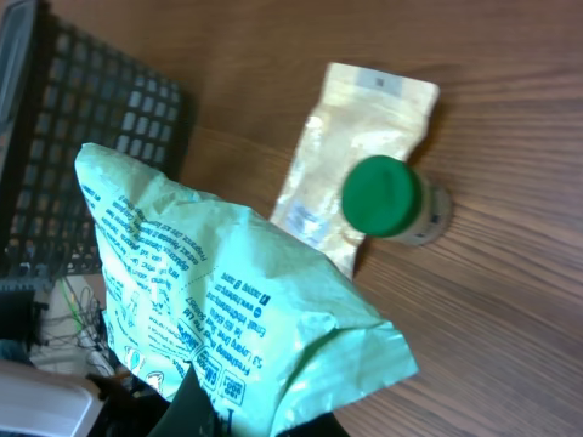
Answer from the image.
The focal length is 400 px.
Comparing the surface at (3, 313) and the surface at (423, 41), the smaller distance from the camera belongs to the surface at (423, 41).
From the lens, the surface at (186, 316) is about 8.3 cm away.
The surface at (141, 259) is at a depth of 9.6 cm.
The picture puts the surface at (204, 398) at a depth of 6.6 cm.
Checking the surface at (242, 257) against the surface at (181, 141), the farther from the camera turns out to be the surface at (181, 141).
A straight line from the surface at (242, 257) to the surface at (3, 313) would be 429.1 cm long.
